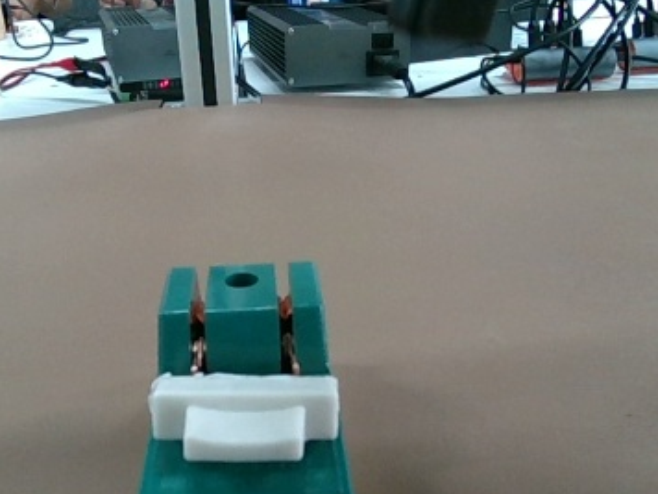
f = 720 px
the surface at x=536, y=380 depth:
9 inches
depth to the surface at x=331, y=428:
6 inches
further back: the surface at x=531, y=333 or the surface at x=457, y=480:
the surface at x=531, y=333
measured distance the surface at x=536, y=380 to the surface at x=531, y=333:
1 inch
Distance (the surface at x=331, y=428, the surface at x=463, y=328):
5 inches
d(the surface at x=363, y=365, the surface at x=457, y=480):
2 inches
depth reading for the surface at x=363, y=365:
9 inches
